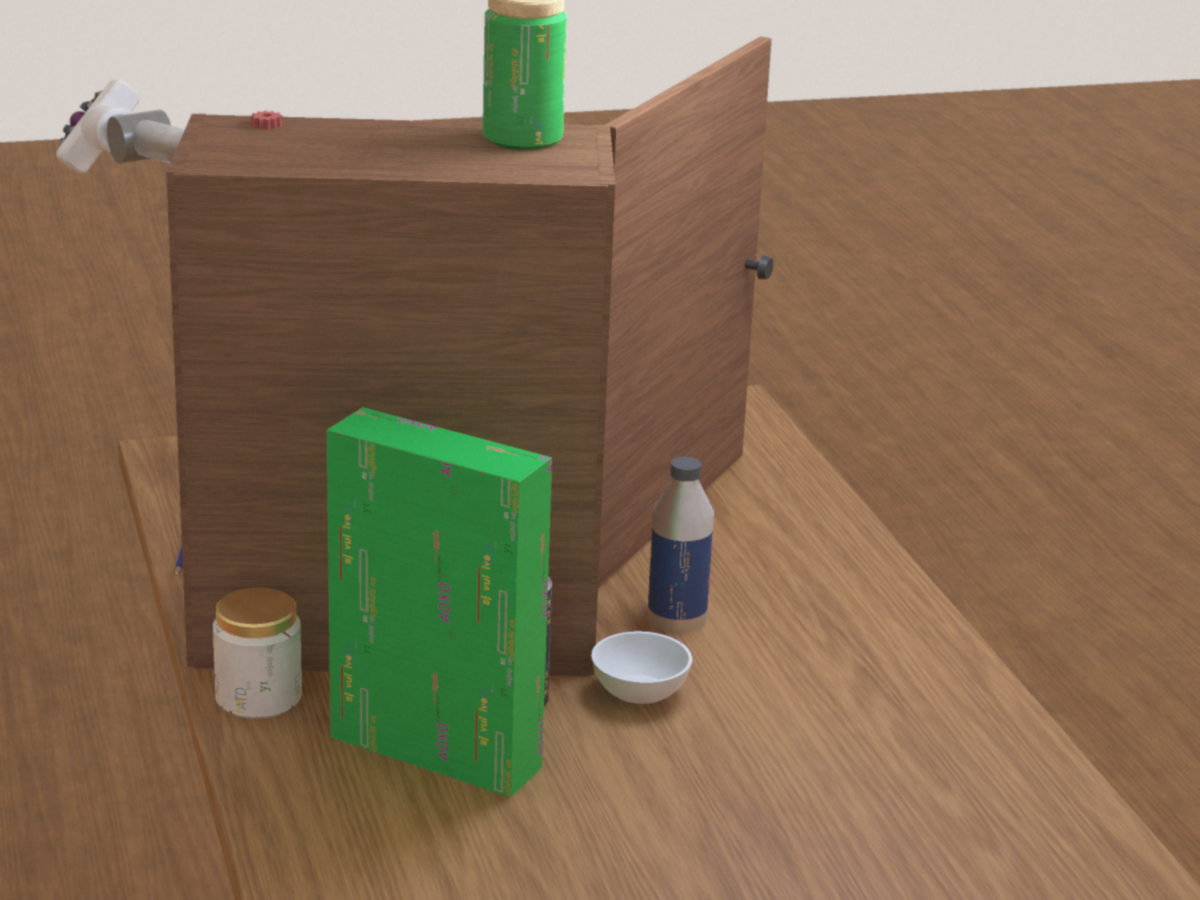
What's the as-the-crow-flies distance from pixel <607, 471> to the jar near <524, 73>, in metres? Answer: 0.46
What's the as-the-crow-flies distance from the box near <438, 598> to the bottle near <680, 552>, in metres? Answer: 0.36
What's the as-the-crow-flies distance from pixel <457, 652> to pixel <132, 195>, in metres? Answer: 4.43
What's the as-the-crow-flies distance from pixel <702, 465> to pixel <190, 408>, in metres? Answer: 0.69
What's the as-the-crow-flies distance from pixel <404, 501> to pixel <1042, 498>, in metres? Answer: 2.99
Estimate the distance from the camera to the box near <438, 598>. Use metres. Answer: 2.06
